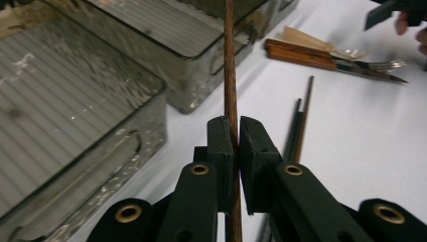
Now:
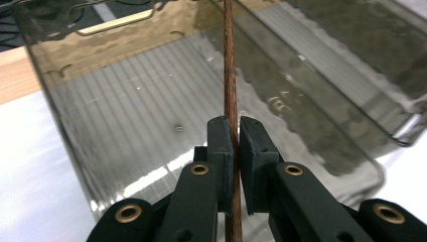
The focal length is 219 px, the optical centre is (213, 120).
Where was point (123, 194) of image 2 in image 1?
out of view
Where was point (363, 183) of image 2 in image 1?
[213, 115]
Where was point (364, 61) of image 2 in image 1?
[213, 18]
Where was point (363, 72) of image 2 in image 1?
[213, 27]
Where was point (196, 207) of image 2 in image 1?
on the gripper
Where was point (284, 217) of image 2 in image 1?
on the gripper
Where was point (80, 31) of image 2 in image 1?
out of view
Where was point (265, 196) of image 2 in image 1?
on the gripper
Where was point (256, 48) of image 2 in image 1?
[59, 12]
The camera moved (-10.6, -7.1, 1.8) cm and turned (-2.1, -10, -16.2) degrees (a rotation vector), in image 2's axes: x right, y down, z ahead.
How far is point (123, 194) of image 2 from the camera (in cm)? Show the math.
Same point in image 1: out of view, so can't triangulate
Depth by eye ≈ 18.3 cm
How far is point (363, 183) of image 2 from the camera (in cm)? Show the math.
Same point in image 1: (213, 115)
Lens distortion: small
Corrected for the turn = (213, 115) rotated by (2.1, 10, 16.2) degrees = (254, 113)
Disparity in x = 254 − 363 = -109 px
Pixels from centre = 254 − 213 = 41 px
Depth = (focal length × move right − pixels from centre × move ahead) / disparity = (219 × (-10.6) − 41 × 1.8) / (-109) = (-2321.4 − 73.8) / (-109) = -2395.2 / (-109) = 22.0 cm
